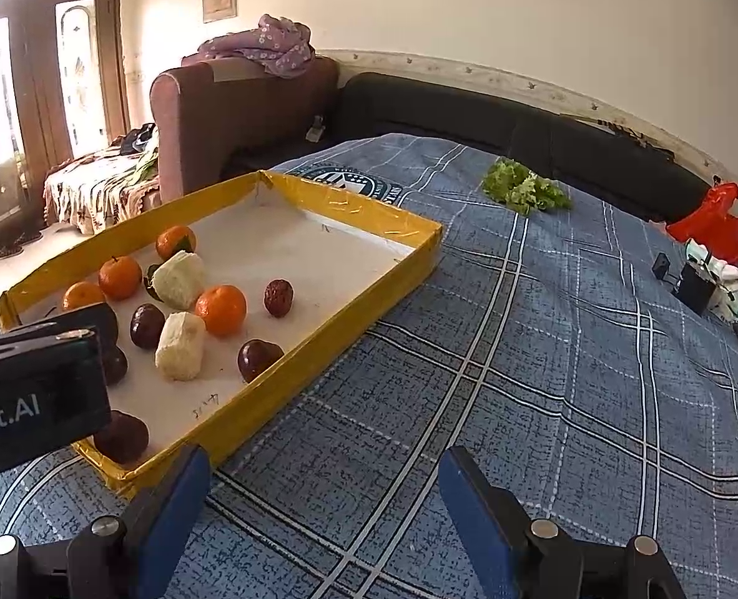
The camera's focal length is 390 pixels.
> what's the real distance the spot at pixel x=407, y=75 to the spot at pixel x=353, y=79
The segment joining the spot at pixel x=407, y=75 and the spot at pixel x=353, y=79 has a length of 27 cm.
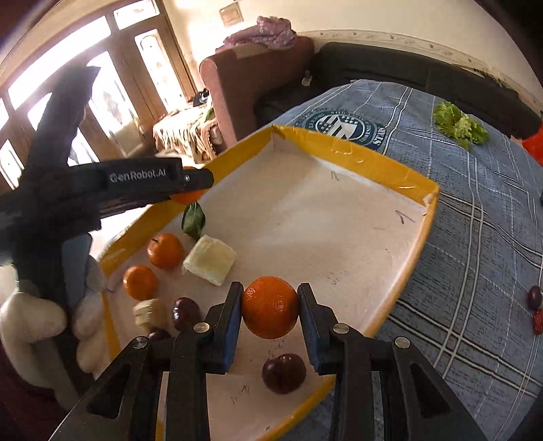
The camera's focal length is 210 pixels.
> what's the real distance the spot at pixel x=255, y=313 to the spot at pixel x=239, y=183
The segment joining the spot at pixel x=255, y=313 and the spot at pixel x=239, y=183 has a length of 19 cm.
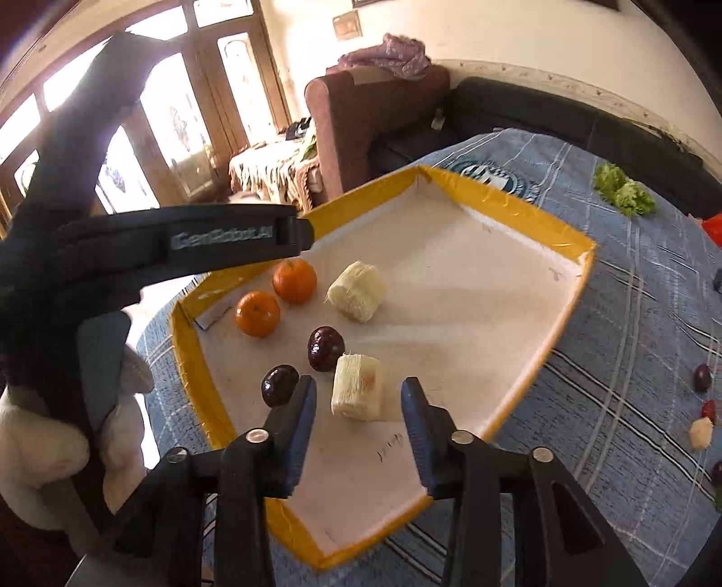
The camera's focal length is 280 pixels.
> what's the real distance the spot at pixel x=210, y=250 to the spot at pixel x=347, y=72
The segment joining the spot at pixel x=210, y=250 and the spot at pixel x=347, y=72 has a length of 138 cm.
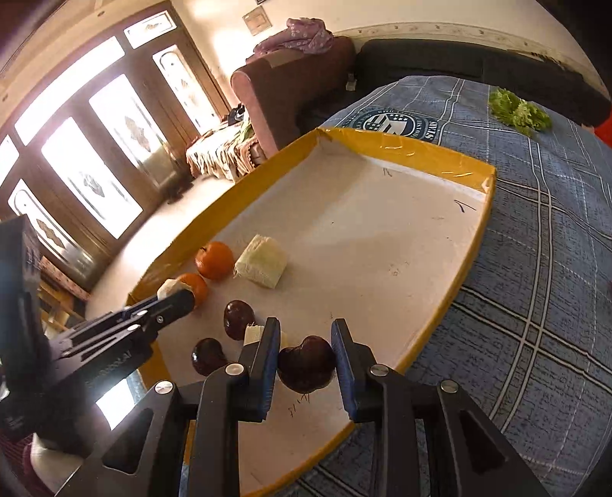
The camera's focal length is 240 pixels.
> what's the real distance the spot at pixel x=327, y=76 to the spot at pixel x=273, y=135
The segment joining the spot at pixel x=327, y=76 and the spot at pixel x=273, y=135 has a length of 54 cm.
